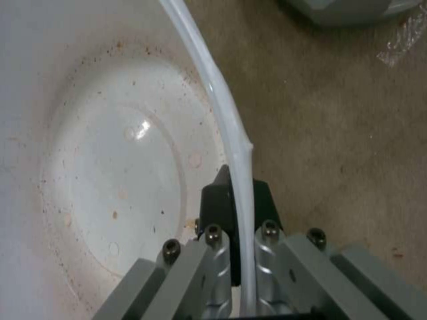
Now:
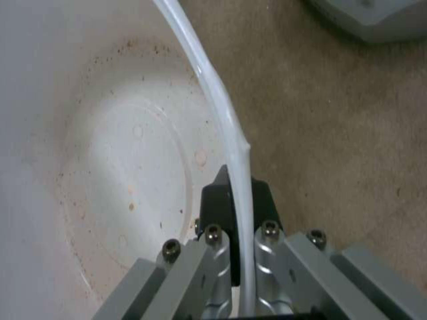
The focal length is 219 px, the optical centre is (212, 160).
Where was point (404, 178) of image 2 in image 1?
[347, 157]
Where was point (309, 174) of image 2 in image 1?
[265, 152]
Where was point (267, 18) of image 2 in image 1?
out of view
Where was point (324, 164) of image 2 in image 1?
[279, 142]
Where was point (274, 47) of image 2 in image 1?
[234, 24]
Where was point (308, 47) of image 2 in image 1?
[267, 26]
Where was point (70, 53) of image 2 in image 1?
out of view
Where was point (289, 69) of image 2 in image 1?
[248, 47]
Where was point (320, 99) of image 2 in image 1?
[276, 79]
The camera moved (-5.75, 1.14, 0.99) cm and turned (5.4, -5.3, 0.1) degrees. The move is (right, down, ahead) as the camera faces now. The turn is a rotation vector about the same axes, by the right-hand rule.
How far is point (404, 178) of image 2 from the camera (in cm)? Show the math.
Match in image 1: (347, 157)
Lens distortion: small
Corrected for the turn = (347, 157) rotated by (-5.4, 5.3, -0.1) degrees = (377, 178)
Parallax in x = 377 - 404 = -27 px
Pixels from centre = 377 - 212 = 165 px
Depth = (focal length * move right - pixels from centre * move ahead) / parallax = (219 * (-5.75) - 165 * 0.99) / (-27) = (-1259.25 - 163.35) / (-27) = -1422.6 / (-27) = 52.7 cm
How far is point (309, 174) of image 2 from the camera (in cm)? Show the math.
Match in image 1: (265, 152)
Lens distortion: small
Corrected for the turn = (265, 152) rotated by (-5.4, 5.3, -0.1) degrees = (287, 173)
Parallax in x = 287 - 309 = -22 px
Pixels from centre = 287 - 212 = 75 px
Depth = (focal length * move right - pixels from centre * move ahead) / parallax = (219 * (-5.75) - 75 * 0.99) / (-22) = (-1259.25 - 74.25) / (-22) = -1333.5 / (-22) = 60.6 cm
